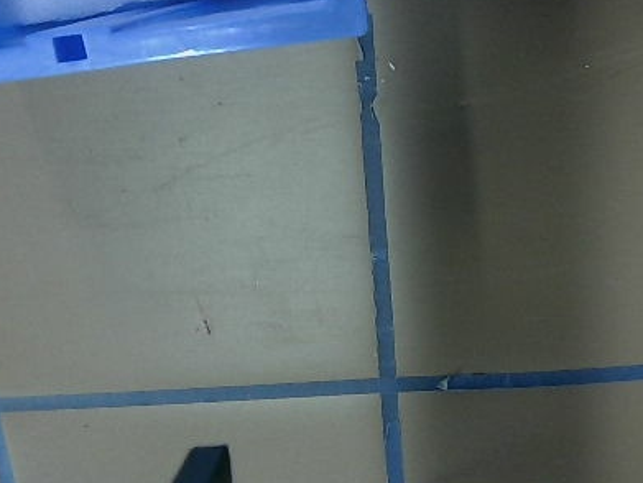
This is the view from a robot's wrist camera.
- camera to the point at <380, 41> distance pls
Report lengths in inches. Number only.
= 15.2
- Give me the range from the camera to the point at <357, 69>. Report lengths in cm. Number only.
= 39.3
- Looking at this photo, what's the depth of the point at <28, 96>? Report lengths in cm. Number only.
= 41.7
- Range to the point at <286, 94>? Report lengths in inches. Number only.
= 15.8
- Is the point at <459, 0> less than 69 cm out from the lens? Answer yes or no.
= yes
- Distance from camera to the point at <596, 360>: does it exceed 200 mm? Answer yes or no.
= yes
